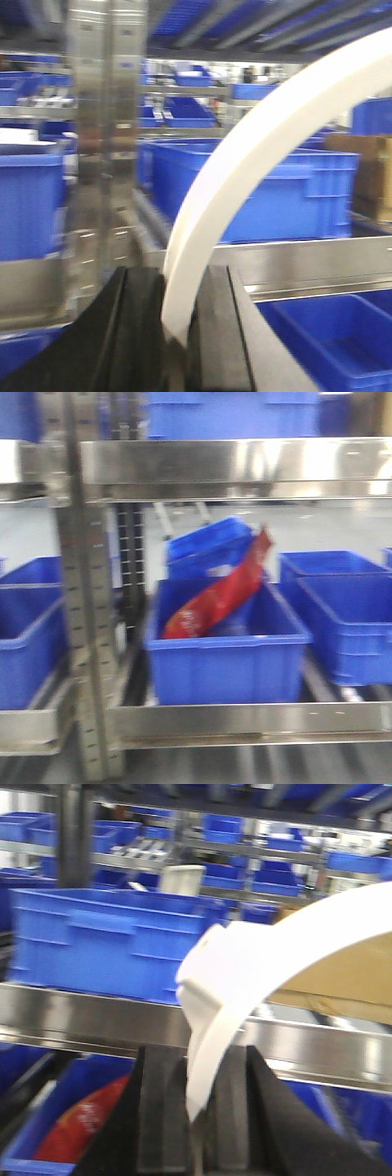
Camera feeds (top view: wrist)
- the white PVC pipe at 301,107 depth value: 3.1 in
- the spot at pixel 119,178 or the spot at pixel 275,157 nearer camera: The spot at pixel 275,157
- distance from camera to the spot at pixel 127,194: 27.0 in
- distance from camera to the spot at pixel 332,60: 3.2 in
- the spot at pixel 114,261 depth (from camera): 26.4 in
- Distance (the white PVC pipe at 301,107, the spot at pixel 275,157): 0.4 in
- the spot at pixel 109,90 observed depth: 25.4 in
